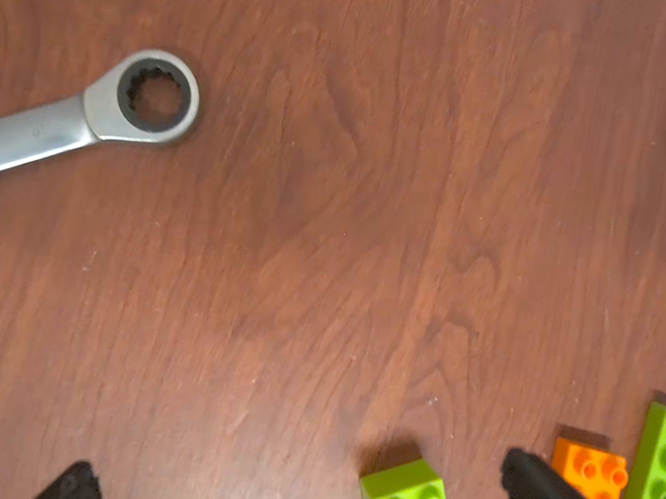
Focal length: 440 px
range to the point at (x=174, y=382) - 19 centimeters
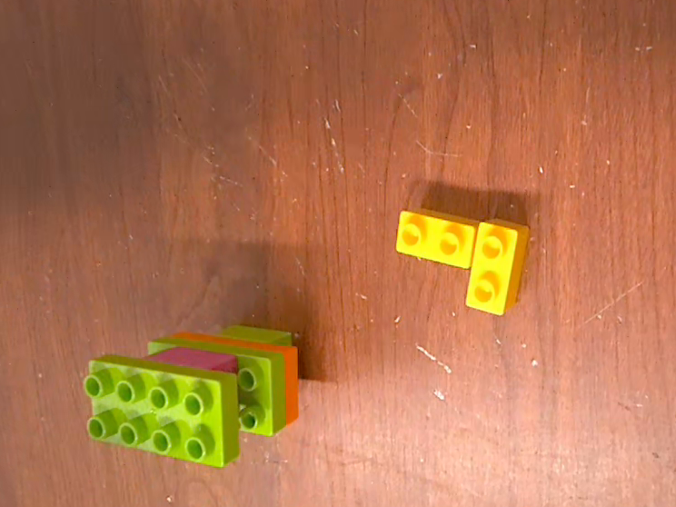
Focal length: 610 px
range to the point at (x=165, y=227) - 34 centimeters
